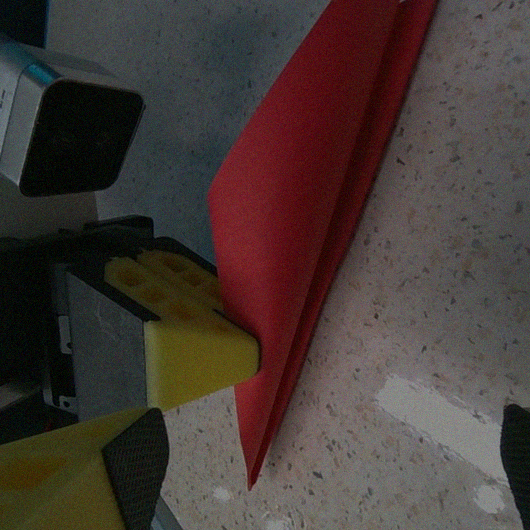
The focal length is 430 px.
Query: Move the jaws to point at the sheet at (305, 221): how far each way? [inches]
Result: left by 0.4; up by 1.0
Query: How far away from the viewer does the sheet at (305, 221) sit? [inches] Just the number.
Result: 5.5
